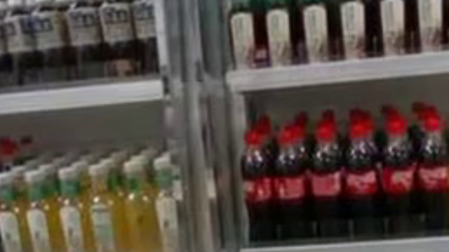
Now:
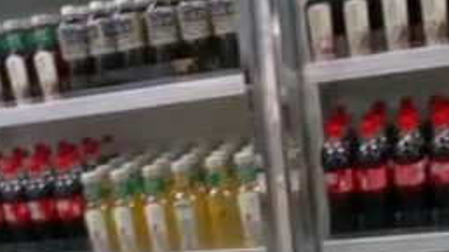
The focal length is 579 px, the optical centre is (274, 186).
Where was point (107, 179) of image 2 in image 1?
[21, 181]
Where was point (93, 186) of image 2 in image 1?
[6, 188]
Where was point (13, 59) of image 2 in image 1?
out of view
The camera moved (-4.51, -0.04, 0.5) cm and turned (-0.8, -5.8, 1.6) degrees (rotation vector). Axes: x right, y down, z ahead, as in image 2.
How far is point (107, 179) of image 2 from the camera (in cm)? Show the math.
In image 1: (21, 181)
Lens distortion: small
Without the rotation = (21, 181) rotated by (0.8, 5.8, -1.6) degrees = (88, 179)
Shift in x = 88 - 107 = -19 px
Pixels from centre = 88 - 274 = -186 px
Depth = (focal length * move right - pixels from centre * move ahead) / shift = (579 * (-4.51) - (-186) * 0.5) / (-19) = (-2611.29 - (-93)) / (-19) = -2518.29 / (-19) = 132.5 cm
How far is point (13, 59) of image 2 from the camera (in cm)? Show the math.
In image 1: out of view, so can't triangulate
Depth: about 129.1 cm
